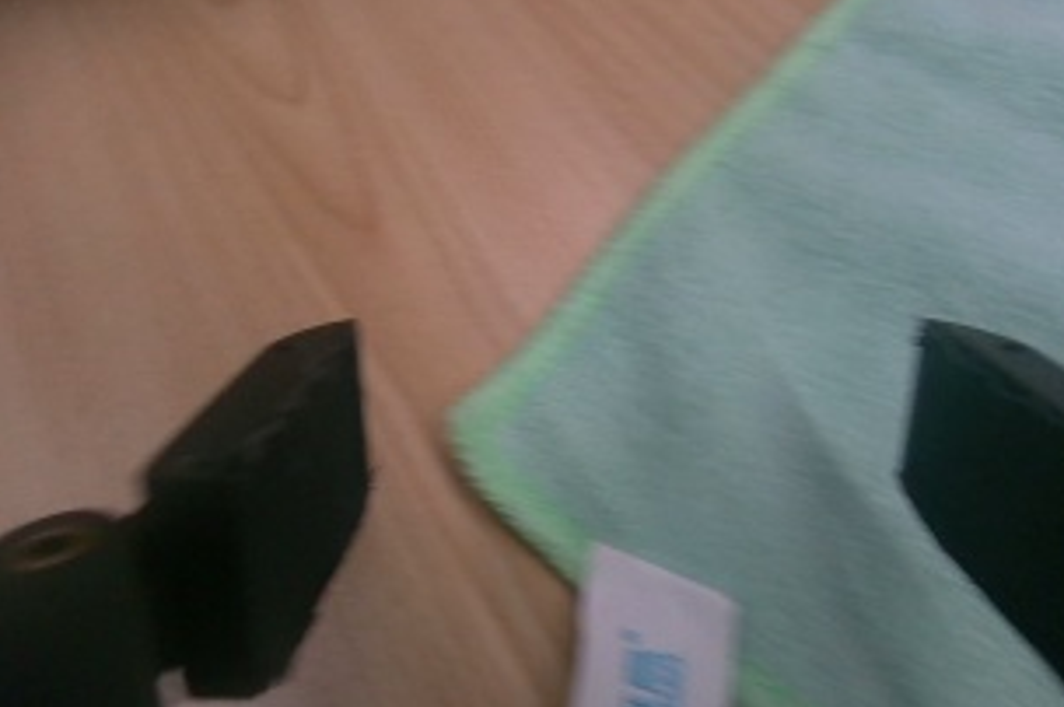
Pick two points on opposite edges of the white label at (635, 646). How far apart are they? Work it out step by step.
Physical span: about 2.4 cm
Edge pixels: (577, 641), (738, 657)
Span in the image = sqrt((738 - 577)^2 + (657 - 641)^2) = 162 px
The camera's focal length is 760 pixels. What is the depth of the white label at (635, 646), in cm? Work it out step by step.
Depth = focal length * physical span / span in the image = 760 * 2.4 / 162 = 11.3 cm
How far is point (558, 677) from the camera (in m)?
0.11
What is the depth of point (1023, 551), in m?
0.07
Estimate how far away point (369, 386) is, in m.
0.14
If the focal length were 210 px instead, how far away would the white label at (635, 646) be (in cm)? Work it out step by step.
Depth = focal length * physical span / span in the image = 210 * 2.4 / 162 = 3.1 cm
